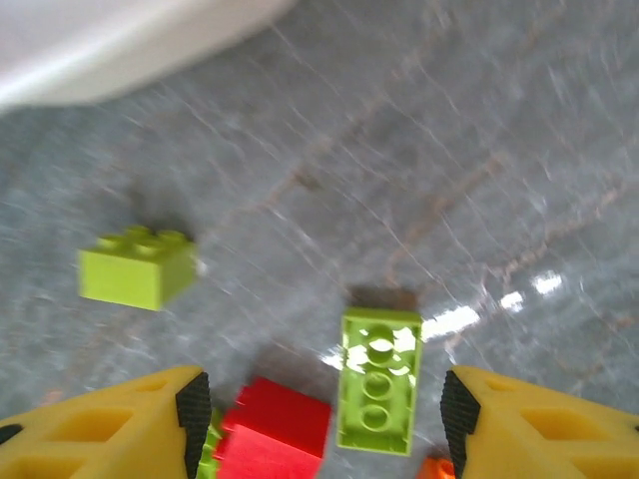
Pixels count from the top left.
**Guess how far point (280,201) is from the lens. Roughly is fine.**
I'd estimate 0.16 m.

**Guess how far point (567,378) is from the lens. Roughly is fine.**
I'd estimate 0.16 m.

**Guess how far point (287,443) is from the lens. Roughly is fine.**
I'd estimate 0.15 m.

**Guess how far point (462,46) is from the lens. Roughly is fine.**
I'd estimate 0.14 m.

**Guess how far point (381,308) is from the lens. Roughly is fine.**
I'd estimate 0.17 m.

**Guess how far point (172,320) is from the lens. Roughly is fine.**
I'd estimate 0.18 m.

